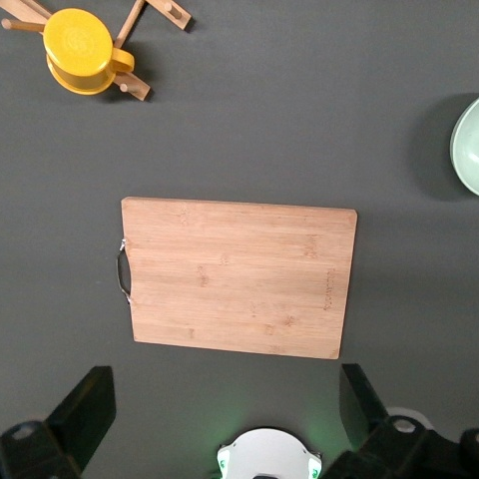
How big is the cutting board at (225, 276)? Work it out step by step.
Actual size ≈ 32.5 cm
Endpoints: (129, 270), (347, 284)
Apparent size = √((347 − 129)² + (284 − 270)²) = 218 px
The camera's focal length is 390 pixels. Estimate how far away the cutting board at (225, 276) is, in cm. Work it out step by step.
Depth = focal length × actual size ÷ apparent size = 390 × 32.5 ÷ 218 = 58.1 cm
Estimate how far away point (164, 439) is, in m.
0.71
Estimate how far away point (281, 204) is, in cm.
54.0
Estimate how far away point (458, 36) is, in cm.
45.2
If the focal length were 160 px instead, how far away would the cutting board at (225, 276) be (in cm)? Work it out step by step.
Depth = focal length × actual size ÷ apparent size = 160 × 32.5 ÷ 218 = 23.9 cm
